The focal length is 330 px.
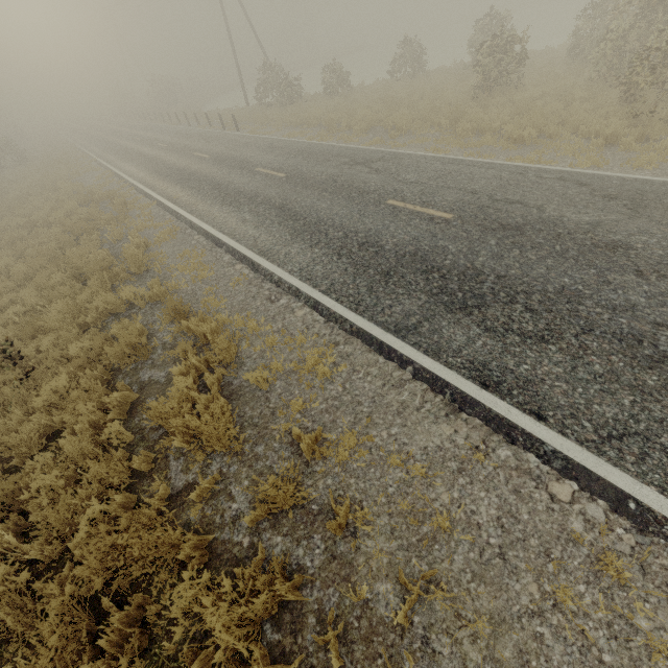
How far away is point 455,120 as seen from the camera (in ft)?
43.7

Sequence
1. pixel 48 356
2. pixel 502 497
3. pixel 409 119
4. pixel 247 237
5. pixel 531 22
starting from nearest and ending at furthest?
pixel 502 497 → pixel 48 356 → pixel 247 237 → pixel 409 119 → pixel 531 22

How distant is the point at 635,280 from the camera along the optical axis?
5.01m

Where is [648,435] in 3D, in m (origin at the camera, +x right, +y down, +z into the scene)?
(3.28, 1.06, 3.48)

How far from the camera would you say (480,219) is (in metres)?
7.18

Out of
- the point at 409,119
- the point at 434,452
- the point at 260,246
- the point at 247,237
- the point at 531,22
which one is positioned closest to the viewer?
the point at 434,452

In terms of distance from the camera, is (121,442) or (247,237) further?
(247,237)

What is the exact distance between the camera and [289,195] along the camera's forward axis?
34.7 feet

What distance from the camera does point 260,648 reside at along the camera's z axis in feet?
9.53

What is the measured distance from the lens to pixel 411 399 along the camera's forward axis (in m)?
4.57

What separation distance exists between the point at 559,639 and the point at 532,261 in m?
5.12

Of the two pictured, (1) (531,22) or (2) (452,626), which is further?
(1) (531,22)

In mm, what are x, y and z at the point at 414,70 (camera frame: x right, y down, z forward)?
(5529, -18013, 22828)

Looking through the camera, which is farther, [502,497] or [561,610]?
[502,497]

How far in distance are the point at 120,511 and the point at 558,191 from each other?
10013mm

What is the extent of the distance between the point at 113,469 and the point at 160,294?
4.30m

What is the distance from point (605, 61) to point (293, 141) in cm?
1290

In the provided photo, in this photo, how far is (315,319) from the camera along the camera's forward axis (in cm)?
621

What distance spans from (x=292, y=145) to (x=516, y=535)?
662 inches

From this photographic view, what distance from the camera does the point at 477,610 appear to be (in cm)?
290
